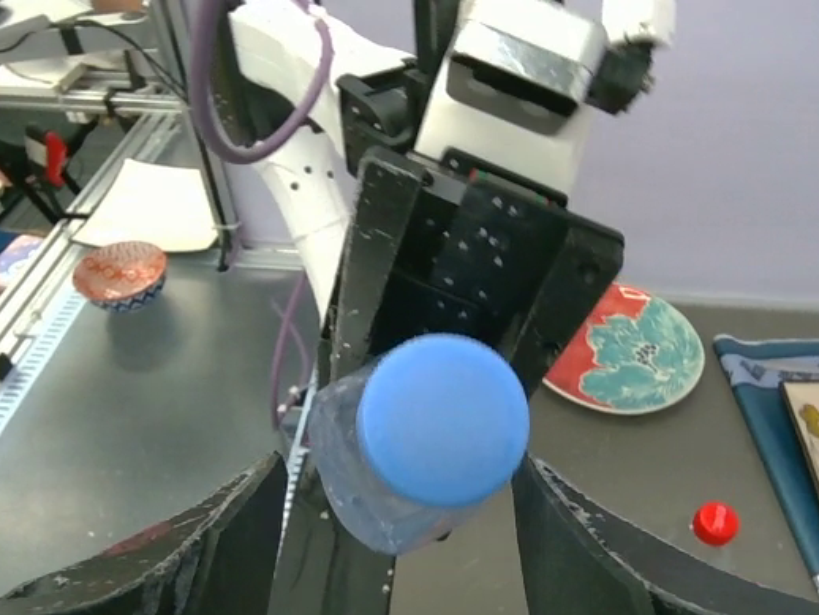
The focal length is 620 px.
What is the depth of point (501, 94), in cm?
19.5
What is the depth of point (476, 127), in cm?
21.7
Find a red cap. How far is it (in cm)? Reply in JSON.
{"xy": [717, 520], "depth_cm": 44.9}
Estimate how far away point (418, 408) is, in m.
0.11
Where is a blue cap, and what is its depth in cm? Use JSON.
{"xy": [441, 418], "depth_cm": 10.9}
